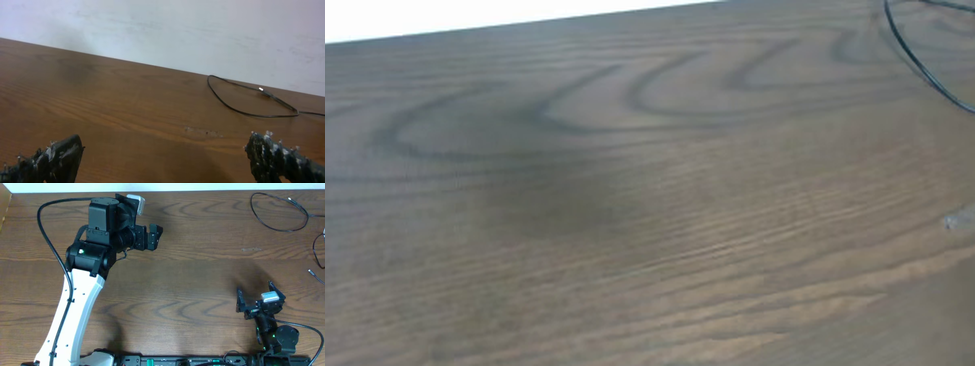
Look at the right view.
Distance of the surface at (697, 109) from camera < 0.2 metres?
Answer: No
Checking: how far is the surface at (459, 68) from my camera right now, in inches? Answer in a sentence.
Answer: The camera is separated from the surface at (459, 68) by 19.2 inches.
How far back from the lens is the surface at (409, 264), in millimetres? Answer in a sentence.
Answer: The surface at (409, 264) appears at a camera distance of 400 millimetres.
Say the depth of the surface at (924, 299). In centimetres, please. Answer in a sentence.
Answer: The surface at (924, 299) is at a depth of 44.4 centimetres.
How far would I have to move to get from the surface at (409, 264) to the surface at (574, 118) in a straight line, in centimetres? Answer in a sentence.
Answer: Taking depth into account, the surface at (409, 264) and the surface at (574, 118) are 17.8 centimetres apart.
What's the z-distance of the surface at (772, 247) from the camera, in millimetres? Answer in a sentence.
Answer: From the lens, the surface at (772, 247) is about 448 millimetres away.
